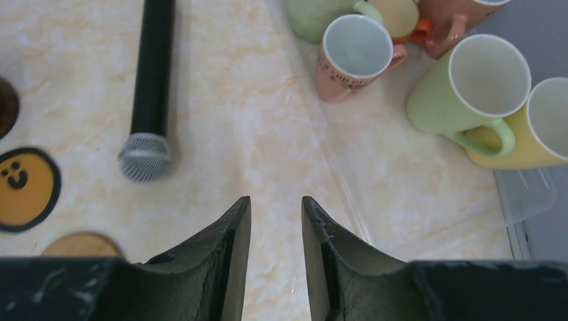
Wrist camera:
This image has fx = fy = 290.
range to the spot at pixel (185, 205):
32 cm
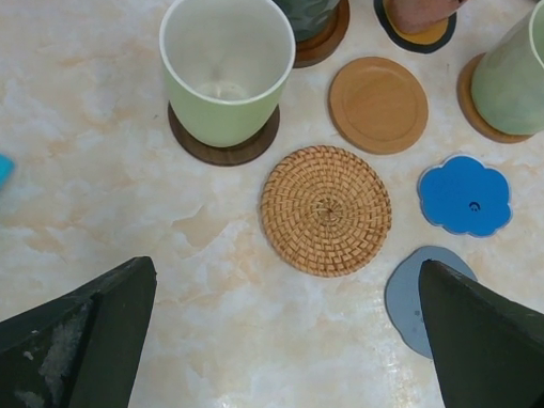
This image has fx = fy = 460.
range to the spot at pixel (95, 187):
35 cm
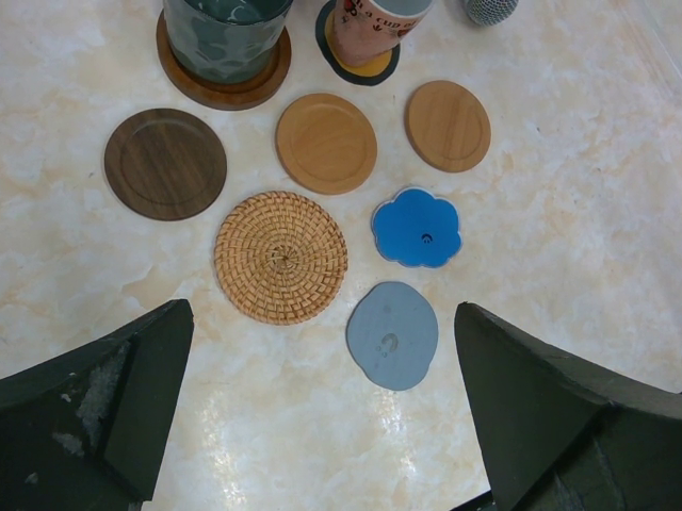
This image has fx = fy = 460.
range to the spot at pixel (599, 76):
52 cm
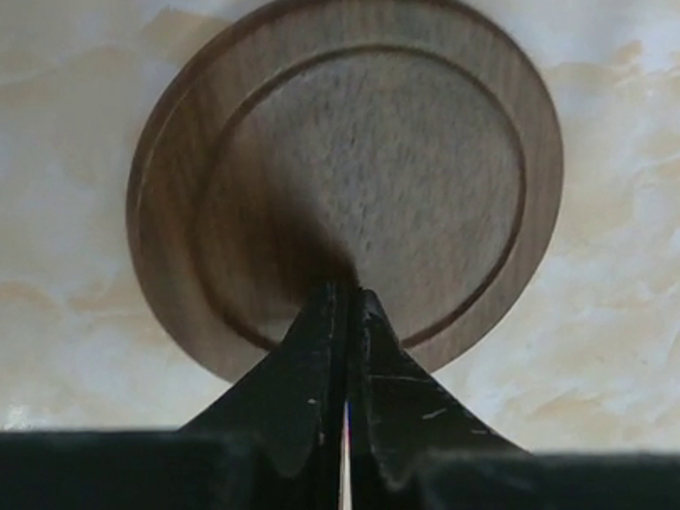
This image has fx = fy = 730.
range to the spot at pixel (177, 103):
13 cm
